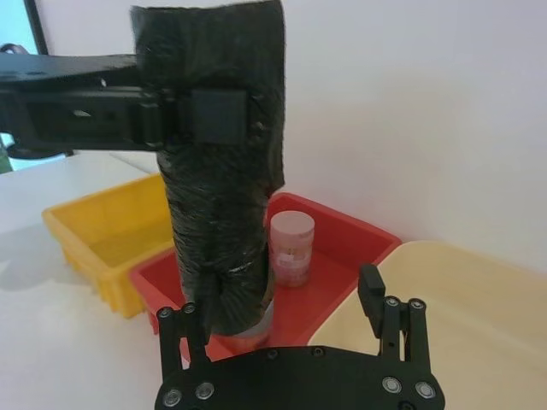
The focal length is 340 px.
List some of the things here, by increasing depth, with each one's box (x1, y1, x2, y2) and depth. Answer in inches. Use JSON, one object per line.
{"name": "beige plastic bin", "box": [309, 242, 547, 410], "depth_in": 13.9}
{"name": "pink plastic jar", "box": [269, 211, 315, 287], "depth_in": 14.2}
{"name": "red plastic bin", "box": [130, 193, 401, 360], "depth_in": 16.6}
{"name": "yellow plastic bin", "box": [43, 174, 174, 318], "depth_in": 18.5}

